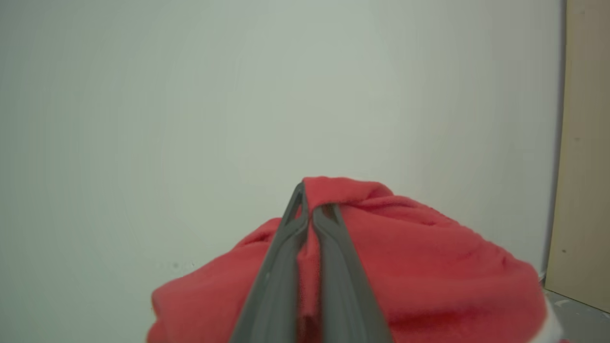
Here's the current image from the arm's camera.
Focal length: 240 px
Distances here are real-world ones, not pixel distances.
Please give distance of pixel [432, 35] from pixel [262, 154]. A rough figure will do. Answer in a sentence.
The segment joining pixel [432, 35] and pixel [262, 154] has a length of 21 in.
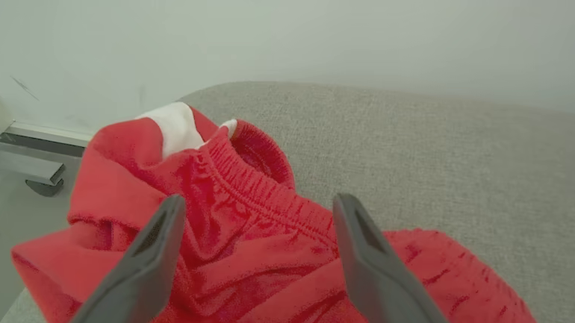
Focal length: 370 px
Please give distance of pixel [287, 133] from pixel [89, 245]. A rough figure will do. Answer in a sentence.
The segment joining pixel [287, 133] and pixel [89, 245] has a length of 7 in.
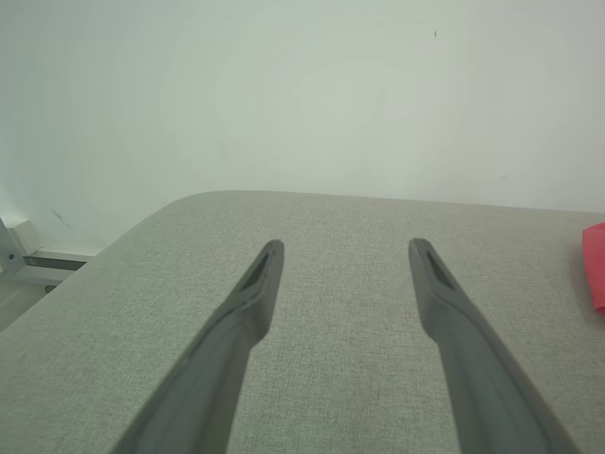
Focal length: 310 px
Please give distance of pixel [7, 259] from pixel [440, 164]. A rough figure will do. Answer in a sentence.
The segment joining pixel [7, 259] and pixel [440, 164] has a length of 43 in.
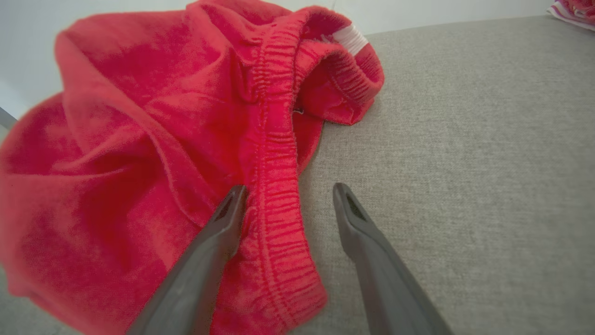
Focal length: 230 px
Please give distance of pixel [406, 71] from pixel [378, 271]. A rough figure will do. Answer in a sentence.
The segment joining pixel [406, 71] and pixel [378, 271] has a length of 6 in.
